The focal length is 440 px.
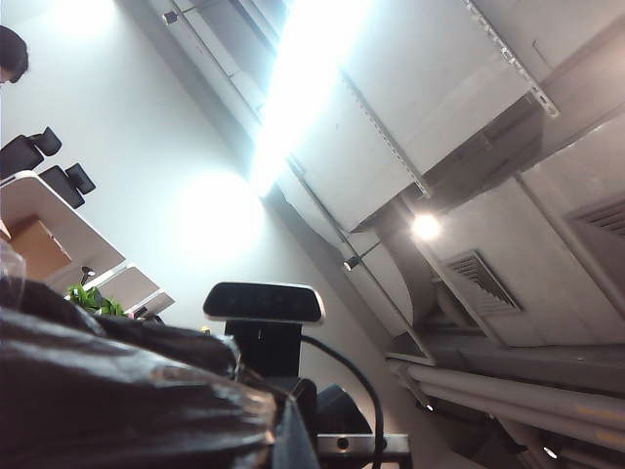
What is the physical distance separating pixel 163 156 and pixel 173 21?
136.4 centimetres

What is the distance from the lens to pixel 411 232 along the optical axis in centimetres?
412.1

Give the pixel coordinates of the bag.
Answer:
(108, 391)

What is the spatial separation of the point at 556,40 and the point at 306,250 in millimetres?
3732

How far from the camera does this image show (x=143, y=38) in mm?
5115

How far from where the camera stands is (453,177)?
333.8 centimetres

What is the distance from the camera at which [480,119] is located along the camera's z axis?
2.203 meters

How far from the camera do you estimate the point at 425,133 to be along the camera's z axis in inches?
101.63

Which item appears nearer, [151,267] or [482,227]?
[482,227]

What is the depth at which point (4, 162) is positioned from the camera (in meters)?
3.001

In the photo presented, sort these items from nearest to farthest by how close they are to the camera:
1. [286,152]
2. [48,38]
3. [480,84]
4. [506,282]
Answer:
[480,84] < [506,282] < [286,152] < [48,38]

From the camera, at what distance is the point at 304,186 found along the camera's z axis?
14.137 ft

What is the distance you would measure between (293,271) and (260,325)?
15.640 ft

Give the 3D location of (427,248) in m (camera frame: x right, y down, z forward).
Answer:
(0.964, 0.116, 4.015)

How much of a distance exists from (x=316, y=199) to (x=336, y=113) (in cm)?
126.8

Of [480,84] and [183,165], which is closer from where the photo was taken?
[480,84]

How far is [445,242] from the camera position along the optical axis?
375.2 centimetres

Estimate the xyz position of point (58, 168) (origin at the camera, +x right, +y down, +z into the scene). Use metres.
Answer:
(-2.437, -0.624, 4.135)
